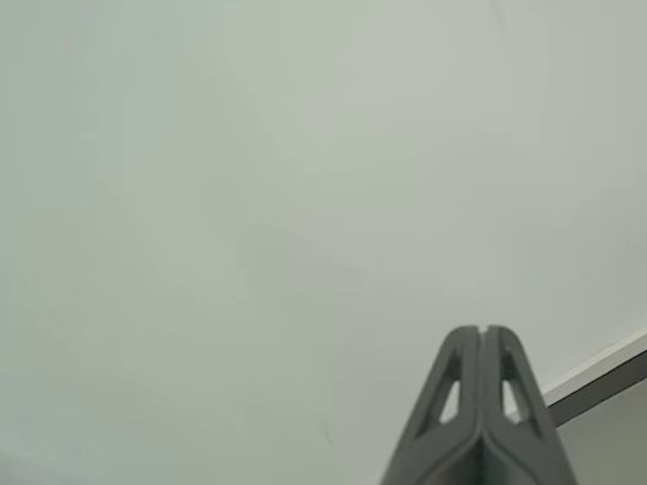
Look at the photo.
Depth reading at the spot at 640,283? Give it in cm. Tell me briefly.

Looks like 64.9 cm.

I want to know how far the spot at 243,171 is from the camera. Give it in cm. Tell me briefly.

Around 71.3 cm.

Which is nearest the camera out of the spot at 61,420 and the spot at 241,186? Answer in a sentence.

The spot at 241,186 is nearer.

What's the distance to the spot at 642,238 from the camera position? Give it in cm. Tell me briefly.

Close to 62.6 cm.

How much distance separates the camera from the spot at 408,286? Give it in cm. Tell me briefly.

Maybe 72.6 cm.

I'd like the distance from the camera to the spot at 17,240. Give it in cm. Answer in a sentence.

Its depth is about 82.3 cm.

how far apart the spot at 61,420 and the spot at 243,171
Give it in cm. Tell me briefly.

~50.1 cm

